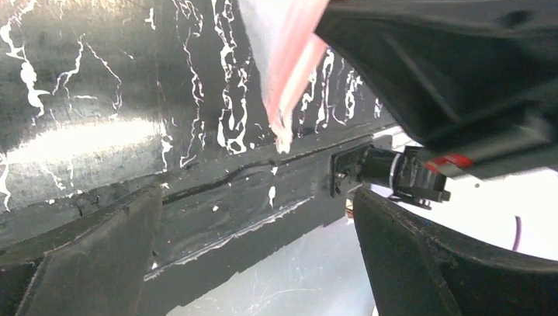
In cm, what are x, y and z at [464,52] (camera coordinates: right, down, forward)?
(6.9, -3.9, 12.7)

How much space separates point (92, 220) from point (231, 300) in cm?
34.4

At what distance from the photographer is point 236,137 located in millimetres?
362

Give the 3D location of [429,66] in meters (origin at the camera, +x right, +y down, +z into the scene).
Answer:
(0.061, -0.038, 0.140)

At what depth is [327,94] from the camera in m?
0.474

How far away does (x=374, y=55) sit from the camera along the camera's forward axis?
0.150 m

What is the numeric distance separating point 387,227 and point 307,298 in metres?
0.478

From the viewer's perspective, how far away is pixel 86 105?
242 millimetres

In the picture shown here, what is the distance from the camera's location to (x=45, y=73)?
21.8 cm

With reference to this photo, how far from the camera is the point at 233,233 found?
1.275 feet

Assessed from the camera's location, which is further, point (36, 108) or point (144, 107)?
point (144, 107)

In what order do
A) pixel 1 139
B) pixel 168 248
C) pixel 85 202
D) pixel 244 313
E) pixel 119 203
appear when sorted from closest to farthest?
pixel 119 203
pixel 1 139
pixel 85 202
pixel 168 248
pixel 244 313

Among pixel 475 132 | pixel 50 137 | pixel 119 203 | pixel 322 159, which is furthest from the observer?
pixel 322 159

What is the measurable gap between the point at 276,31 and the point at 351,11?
0.034 m

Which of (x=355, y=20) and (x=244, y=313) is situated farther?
(x=244, y=313)

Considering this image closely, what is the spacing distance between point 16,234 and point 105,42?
0.153 metres

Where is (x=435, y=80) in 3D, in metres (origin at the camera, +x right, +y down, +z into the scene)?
(0.065, -0.032, 0.141)

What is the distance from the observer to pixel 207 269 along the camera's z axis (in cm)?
36.6

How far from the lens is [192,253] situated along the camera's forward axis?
0.347m

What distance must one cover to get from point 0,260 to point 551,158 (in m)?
0.164

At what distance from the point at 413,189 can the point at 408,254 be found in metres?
0.421

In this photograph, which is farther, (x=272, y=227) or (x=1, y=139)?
(x=272, y=227)

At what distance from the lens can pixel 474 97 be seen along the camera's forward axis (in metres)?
0.137
